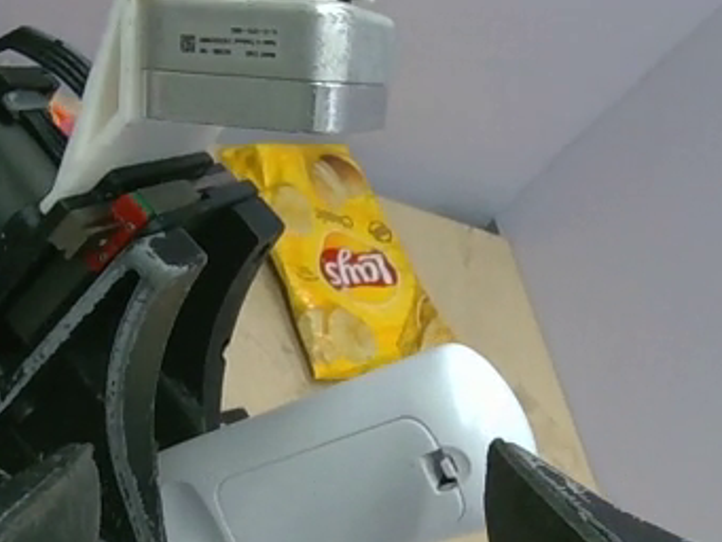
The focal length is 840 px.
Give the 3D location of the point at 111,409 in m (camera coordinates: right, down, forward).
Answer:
(-0.057, 0.031, 0.183)

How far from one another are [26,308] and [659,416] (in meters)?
0.67

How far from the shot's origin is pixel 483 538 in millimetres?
649

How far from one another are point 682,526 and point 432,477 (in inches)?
23.68

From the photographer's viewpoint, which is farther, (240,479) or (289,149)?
(289,149)

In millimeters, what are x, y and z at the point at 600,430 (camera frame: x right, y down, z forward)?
(226, 152, 794)

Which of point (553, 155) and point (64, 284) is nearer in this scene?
point (64, 284)

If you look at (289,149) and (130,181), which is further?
(289,149)

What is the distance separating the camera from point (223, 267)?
219mm

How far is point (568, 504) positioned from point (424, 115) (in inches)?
29.71

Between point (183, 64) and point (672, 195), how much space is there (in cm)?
72.1

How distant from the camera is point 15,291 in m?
0.18

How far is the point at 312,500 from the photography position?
19.5cm

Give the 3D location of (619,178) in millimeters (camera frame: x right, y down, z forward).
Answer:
(254, -89, 856)

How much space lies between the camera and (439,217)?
2.970 ft

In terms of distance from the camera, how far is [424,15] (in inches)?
29.55

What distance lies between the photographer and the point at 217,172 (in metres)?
0.23

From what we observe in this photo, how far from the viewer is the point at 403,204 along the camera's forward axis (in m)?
0.88

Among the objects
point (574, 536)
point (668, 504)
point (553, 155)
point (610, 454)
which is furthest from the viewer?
point (553, 155)

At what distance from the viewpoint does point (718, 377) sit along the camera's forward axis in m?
0.72

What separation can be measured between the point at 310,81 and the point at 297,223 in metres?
0.55

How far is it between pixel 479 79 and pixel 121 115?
69.2 cm

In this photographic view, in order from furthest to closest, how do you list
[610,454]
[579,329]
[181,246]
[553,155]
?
1. [553,155]
2. [579,329]
3. [610,454]
4. [181,246]
